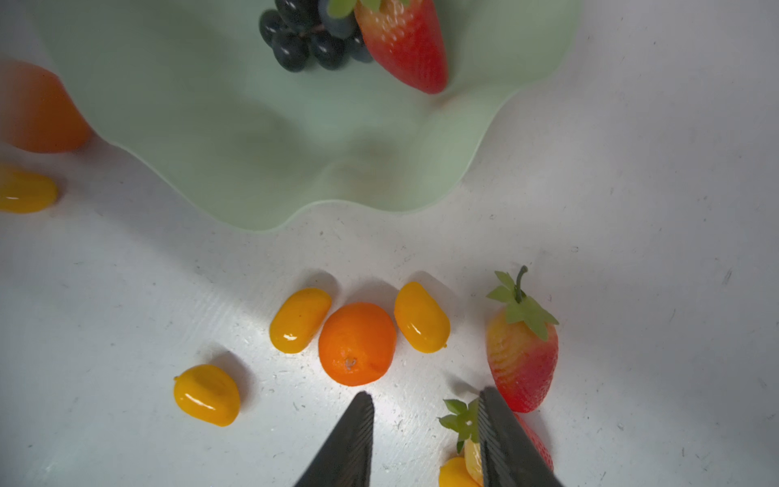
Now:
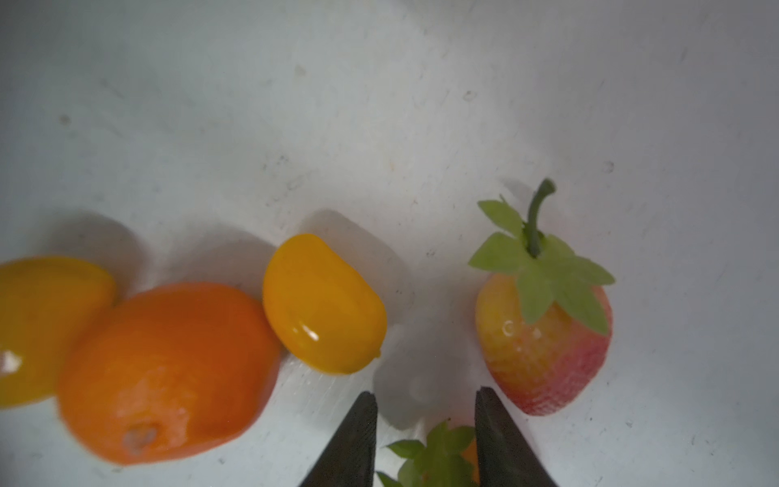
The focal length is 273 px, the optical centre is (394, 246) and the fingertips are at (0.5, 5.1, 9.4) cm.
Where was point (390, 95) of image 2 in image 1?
[453, 218]
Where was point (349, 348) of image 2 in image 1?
[431, 338]
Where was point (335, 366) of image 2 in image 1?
[424, 349]
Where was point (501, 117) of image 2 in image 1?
[509, 225]
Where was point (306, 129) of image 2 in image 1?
[414, 233]
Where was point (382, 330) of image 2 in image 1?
[447, 333]
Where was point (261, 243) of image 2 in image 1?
[389, 286]
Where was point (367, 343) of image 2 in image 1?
[440, 337]
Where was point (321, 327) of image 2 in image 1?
[419, 326]
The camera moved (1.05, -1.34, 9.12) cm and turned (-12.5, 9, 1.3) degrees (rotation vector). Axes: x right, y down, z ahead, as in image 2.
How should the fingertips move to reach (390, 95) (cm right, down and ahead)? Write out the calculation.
Match in image 1: (453, 218)
Lens distortion: small, but non-square pixels can throw off triangulation
Estimated depth ≈ 8.6 cm
Right of the camera ≈ -0.1 cm
Down from the camera ≈ -4.5 cm
Offset = (right, down, depth) − fingertips = (-0.1, -4.5, 8.6) − (0.5, 5.1, 9.4) = (-0.6, -9.6, -0.8) cm
Would closing now pinch that exact spot? no
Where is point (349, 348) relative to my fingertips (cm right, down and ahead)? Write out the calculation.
Match in image 1: (431, 338)
Lens distortion: small
Corrected for the turn = (431, 338) rotated by (12.5, -9, -1.3) degrees = (388, 274)
Shift in y = 274 − 348 = -74 px
Pixels from centre = 274 − 246 = 28 px
Depth = (focal length × move down − pixels from centre × move ahead) ÷ shift = (273 × (-1.34) − 28 × 9.12) ÷ (-74) = (-365.82 − 255.36) ÷ (-74) = -621.18 ÷ (-74) = 8.4 cm
Right of the camera ≈ -1.4 cm
Down from the camera ≈ 2.9 cm
Offset = (right, down, depth) − fingertips = (-1.4, 2.9, 8.4) − (0.5, 5.1, 9.4) = (-1.9, -2.2, -1.0) cm
Would closing now pinch that exact spot? no
